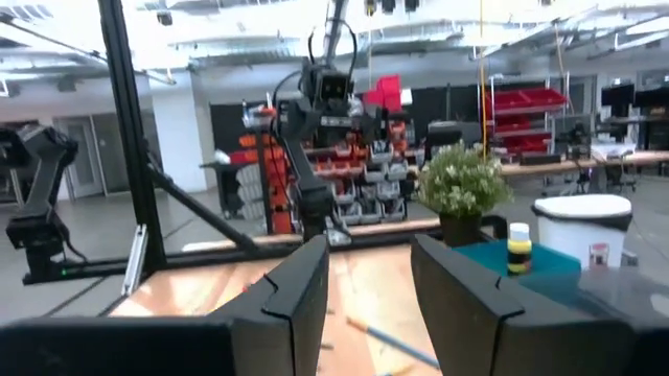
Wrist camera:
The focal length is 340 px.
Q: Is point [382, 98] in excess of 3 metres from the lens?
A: No.
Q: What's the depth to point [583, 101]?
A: Looking through the camera, point [583, 101] is about 4.81 metres away.
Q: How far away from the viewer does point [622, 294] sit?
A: The distance between the camera and point [622, 294] comes out to 0.39 metres.
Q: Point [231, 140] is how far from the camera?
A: The depth at point [231, 140] is 4.38 metres.
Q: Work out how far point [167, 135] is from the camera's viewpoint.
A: Point [167, 135] appears at a camera distance of 4.85 metres.
